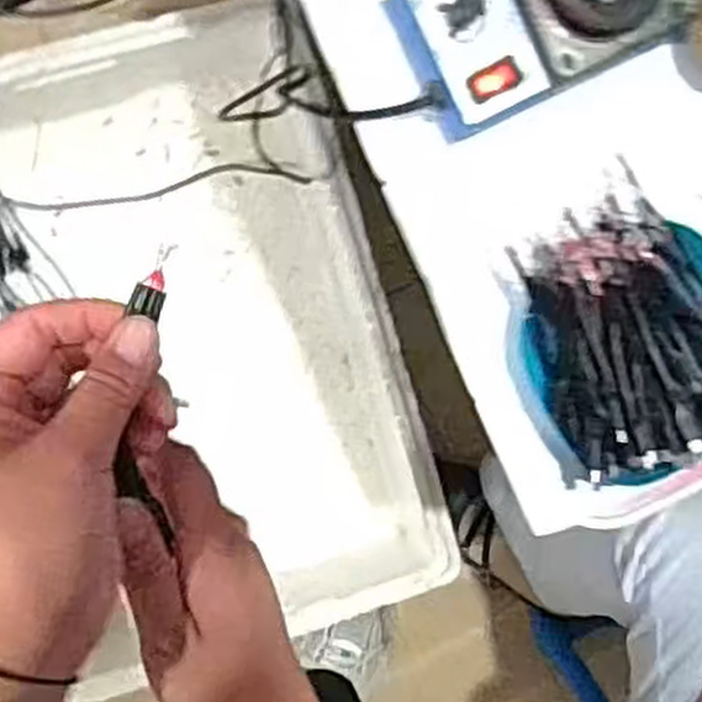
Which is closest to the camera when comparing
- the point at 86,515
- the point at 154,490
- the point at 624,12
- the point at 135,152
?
the point at 86,515

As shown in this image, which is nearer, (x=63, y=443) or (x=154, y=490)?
(x=63, y=443)

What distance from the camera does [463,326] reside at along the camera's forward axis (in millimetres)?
593

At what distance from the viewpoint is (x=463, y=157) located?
1.942 ft

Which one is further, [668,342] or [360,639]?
[360,639]

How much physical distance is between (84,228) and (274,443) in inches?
11.79

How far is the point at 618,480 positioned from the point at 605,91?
0.235 meters

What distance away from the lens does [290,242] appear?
105.2cm

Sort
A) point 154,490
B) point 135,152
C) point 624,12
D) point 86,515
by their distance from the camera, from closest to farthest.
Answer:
point 86,515 < point 154,490 < point 624,12 < point 135,152

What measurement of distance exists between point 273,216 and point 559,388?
1.808ft

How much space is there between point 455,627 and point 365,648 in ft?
0.359

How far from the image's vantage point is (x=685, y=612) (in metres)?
0.668

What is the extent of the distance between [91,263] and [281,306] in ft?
0.662

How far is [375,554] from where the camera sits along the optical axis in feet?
3.300

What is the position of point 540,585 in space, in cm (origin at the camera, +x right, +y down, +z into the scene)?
(20.1, 24.9, 103.0)

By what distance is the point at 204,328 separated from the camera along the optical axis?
104.8 centimetres

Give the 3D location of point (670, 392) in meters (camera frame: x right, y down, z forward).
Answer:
(0.178, 0.024, 0.546)

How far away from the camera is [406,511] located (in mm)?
1070

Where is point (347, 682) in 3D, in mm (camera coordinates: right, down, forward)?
(-4, 350, 1021)

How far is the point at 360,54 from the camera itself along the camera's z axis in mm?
580

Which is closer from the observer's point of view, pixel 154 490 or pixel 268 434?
pixel 154 490

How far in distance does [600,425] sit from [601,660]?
0.558 meters

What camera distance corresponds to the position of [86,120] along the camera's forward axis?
1.022 m
